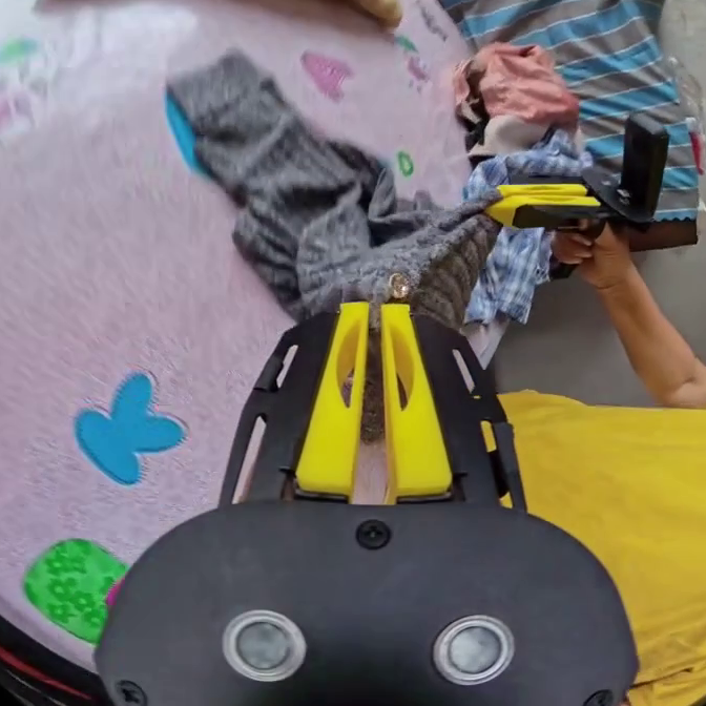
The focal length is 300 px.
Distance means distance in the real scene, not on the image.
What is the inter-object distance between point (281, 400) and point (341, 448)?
2.3cm

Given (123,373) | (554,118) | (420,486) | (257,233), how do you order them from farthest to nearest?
(554,118) > (257,233) > (123,373) > (420,486)

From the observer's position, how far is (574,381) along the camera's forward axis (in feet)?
5.468

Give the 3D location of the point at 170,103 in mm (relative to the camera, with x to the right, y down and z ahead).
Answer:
(-180, -229, 184)

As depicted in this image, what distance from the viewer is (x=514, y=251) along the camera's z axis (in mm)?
552

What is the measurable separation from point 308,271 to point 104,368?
0.199m

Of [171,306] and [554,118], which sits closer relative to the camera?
[171,306]

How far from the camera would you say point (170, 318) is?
0.225m

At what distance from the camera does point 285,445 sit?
74mm

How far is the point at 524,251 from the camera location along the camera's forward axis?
1.801 ft

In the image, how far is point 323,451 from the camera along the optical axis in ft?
0.241

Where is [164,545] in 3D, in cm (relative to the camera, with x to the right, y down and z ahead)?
(-3.9, 4.1, 4.8)

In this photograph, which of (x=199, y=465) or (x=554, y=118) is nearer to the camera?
(x=199, y=465)

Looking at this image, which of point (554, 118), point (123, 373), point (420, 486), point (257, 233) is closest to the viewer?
point (420, 486)

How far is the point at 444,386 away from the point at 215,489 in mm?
266

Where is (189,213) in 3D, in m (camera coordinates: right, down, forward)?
(-0.148, -0.119, 0.222)

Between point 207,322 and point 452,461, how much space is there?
0.789ft

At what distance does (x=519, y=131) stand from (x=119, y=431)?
86.7cm

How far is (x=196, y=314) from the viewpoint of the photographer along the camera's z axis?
0.787ft

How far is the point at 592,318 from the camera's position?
4.937 ft

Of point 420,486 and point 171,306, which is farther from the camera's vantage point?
point 171,306

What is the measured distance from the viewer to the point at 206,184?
226 millimetres

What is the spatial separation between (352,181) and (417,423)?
1.014ft
